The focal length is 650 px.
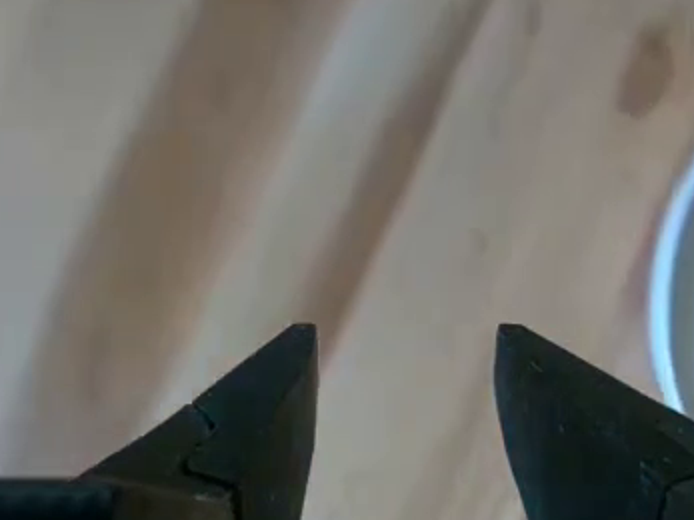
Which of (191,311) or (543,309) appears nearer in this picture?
(191,311)

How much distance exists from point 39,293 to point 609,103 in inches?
8.02

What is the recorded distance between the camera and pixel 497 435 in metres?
0.23

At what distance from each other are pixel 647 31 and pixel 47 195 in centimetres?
21.5

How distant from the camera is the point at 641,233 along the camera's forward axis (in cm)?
23.6

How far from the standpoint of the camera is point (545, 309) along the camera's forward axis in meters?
0.23

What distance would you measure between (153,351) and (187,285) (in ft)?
0.08

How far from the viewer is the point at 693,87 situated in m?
0.24

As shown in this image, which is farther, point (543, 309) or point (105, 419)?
point (543, 309)

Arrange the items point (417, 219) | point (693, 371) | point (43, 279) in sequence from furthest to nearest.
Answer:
point (693, 371) → point (417, 219) → point (43, 279)

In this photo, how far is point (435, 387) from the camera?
0.734 feet

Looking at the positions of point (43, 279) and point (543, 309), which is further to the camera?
point (543, 309)

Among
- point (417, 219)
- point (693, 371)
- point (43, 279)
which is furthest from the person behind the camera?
point (693, 371)

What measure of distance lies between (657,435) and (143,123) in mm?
178

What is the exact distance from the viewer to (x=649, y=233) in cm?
23.6

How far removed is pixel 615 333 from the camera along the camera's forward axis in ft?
0.77

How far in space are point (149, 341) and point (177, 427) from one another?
144 millimetres

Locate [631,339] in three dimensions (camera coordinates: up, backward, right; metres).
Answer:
(-0.029, -0.236, 0.104)

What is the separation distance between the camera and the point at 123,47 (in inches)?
7.93

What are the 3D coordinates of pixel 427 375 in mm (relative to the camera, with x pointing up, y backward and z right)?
(-39, -223, 27)

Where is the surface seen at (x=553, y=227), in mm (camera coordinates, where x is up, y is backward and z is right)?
(12, -229, 73)

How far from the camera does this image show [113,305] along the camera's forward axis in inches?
8.04

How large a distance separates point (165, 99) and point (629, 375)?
18.9cm
